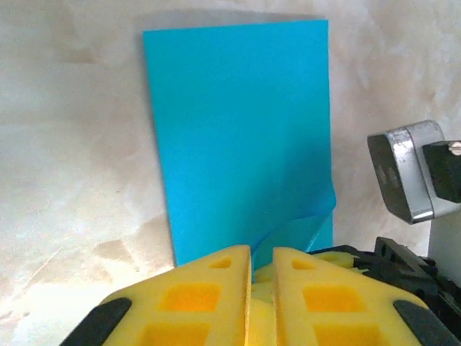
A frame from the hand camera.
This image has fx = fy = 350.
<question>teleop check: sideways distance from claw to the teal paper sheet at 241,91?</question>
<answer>Left 9 mm.</answer>
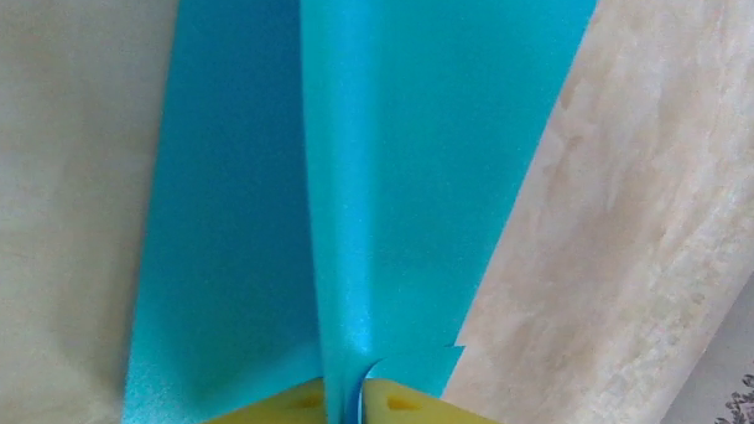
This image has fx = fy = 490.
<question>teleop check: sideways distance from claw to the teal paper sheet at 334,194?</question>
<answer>Left 4 mm.</answer>
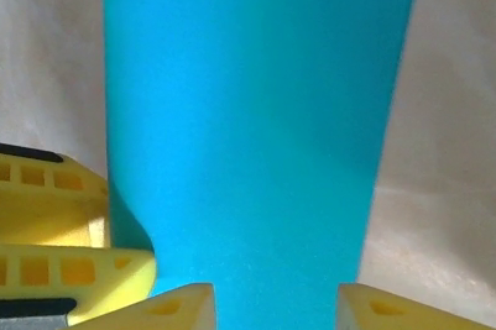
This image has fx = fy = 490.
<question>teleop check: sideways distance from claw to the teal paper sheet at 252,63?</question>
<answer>Left 5 mm.</answer>
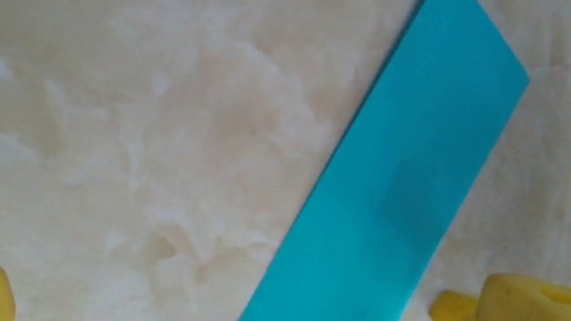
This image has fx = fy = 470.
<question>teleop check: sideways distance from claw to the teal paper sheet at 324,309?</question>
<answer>Right 37 mm.</answer>
